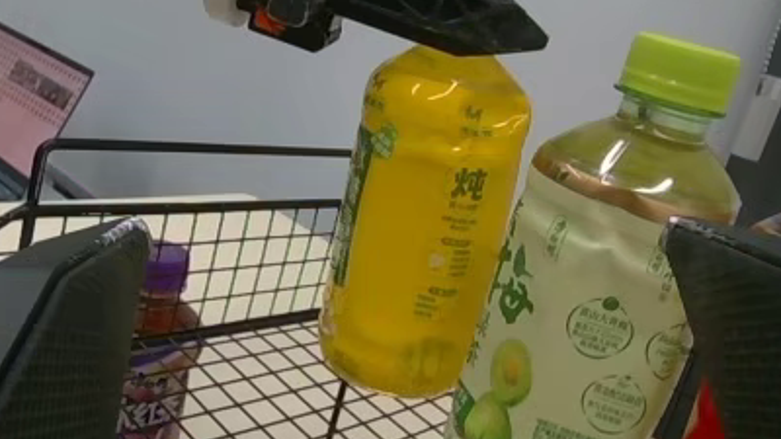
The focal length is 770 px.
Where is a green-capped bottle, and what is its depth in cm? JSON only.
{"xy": [580, 344], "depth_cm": 20.5}
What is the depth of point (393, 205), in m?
0.254
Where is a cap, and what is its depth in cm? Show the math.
Pixel: (676, 71)
Edges: (627, 57), (732, 87)
Size in pixels = sqrt((732 - 627)^2 + (87 - 57)^2) = 109 px
Actual size ≈ 2.8 cm
Distance = focal length * actual size / size in pixels = 770 * 2.8 / 109 = 19.8 cm
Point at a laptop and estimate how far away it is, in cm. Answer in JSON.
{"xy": [18, 94], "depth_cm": 116.5}
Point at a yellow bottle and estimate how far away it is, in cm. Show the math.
Pixel: (430, 192)
Edges: (383, 392), (459, 57)
Size in pixels = sqrt((459 - 383)^2 + (392 - 57)^2) = 344 px
Actual size ≈ 12.0 cm
Distance = focal length * actual size / size in pixels = 770 * 12.0 / 344 = 26.9 cm
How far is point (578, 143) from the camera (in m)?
0.220
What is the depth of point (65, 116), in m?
1.088
